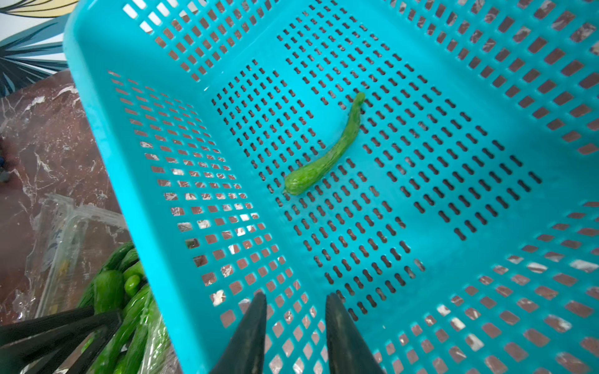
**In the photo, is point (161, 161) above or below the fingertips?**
Above.

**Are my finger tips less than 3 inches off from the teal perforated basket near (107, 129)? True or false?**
False.

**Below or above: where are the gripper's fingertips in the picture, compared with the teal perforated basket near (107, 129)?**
Below.

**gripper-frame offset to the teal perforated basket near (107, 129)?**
Left: 4.2 inches, up: 2.4 inches and forward: 2.2 inches.

